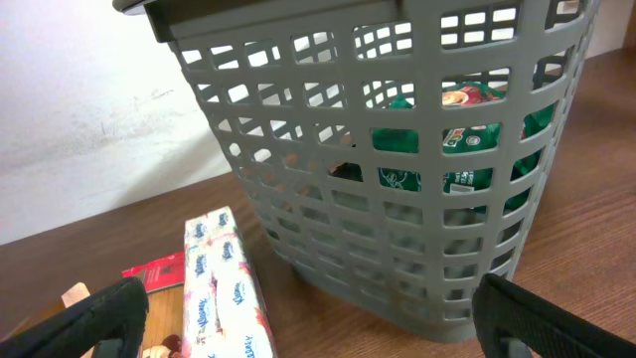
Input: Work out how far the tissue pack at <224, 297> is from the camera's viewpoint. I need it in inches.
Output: 9.8 inches
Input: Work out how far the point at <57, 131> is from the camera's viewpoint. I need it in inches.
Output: 20.0 inches
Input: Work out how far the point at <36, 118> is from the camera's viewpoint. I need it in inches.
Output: 19.4 inches
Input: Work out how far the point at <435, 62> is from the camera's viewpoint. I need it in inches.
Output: 4.6 inches
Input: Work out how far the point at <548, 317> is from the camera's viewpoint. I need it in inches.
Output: 2.7 inches
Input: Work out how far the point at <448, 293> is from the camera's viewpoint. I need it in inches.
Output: 8.3 inches
